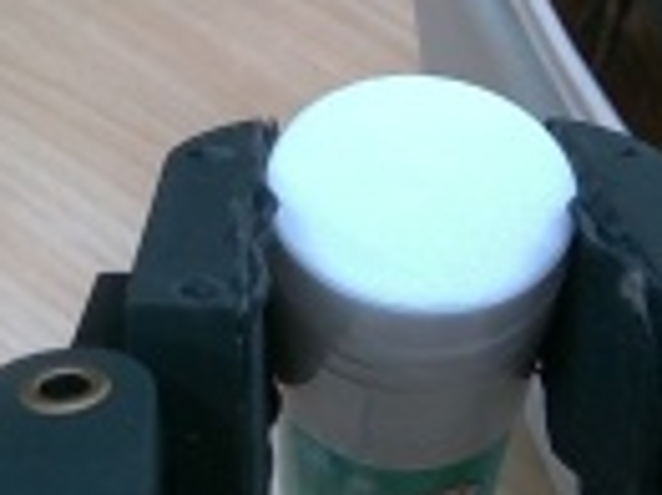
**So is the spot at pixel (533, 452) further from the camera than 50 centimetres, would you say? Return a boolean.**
False

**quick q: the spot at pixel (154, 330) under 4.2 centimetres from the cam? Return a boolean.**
False

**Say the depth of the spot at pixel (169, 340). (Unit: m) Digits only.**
0.074

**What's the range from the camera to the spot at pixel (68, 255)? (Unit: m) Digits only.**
0.261

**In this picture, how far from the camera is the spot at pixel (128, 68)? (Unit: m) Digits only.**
0.309

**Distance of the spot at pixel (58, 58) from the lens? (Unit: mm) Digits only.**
309

